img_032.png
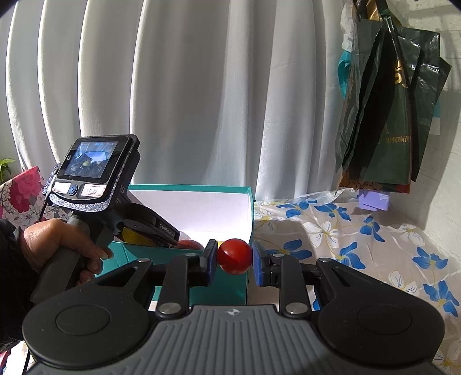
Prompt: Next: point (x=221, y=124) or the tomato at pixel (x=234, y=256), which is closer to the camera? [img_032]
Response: The tomato at pixel (x=234, y=256)

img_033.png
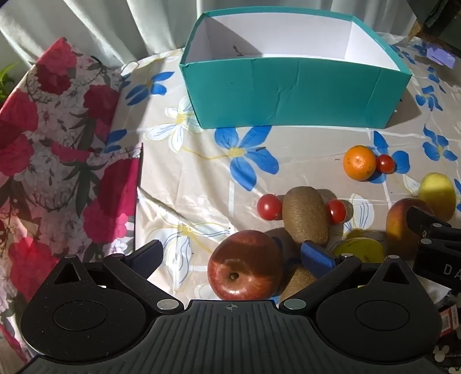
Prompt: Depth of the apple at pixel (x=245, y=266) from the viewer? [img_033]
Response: 16.1 centimeters

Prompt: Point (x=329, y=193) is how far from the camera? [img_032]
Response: 60.5 centimeters

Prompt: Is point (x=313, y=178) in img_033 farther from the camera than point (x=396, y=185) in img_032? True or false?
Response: False

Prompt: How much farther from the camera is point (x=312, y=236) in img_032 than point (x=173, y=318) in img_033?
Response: 38.9 centimeters

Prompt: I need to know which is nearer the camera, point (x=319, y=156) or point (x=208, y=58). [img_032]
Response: Point (x=208, y=58)

